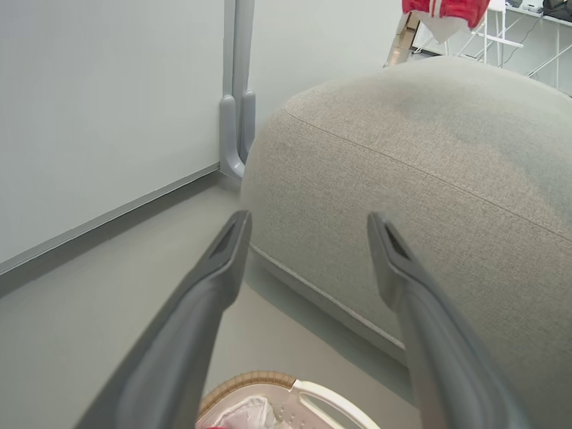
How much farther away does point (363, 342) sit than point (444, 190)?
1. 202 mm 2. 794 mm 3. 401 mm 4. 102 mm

1.

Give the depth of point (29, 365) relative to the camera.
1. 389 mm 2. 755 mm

1.

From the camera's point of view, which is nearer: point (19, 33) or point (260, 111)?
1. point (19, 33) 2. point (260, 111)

1.

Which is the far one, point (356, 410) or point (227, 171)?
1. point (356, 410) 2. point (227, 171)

2.

